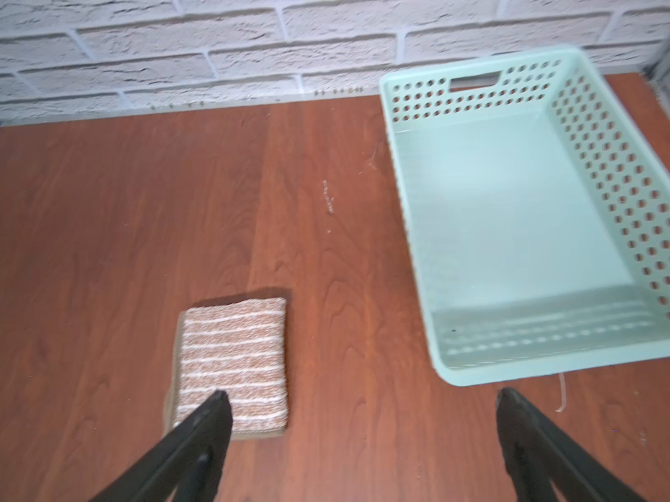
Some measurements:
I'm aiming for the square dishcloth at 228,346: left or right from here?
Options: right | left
left
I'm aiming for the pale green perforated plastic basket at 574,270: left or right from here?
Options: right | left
right
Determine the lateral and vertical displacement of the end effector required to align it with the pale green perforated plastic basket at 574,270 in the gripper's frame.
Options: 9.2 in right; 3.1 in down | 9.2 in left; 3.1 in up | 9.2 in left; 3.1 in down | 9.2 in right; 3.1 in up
9.2 in right; 3.1 in down
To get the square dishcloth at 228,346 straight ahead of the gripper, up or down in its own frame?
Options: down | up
down
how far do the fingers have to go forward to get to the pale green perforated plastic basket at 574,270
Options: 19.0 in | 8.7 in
8.7 in
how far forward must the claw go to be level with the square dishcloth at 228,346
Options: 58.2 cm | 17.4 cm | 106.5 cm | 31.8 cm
17.4 cm
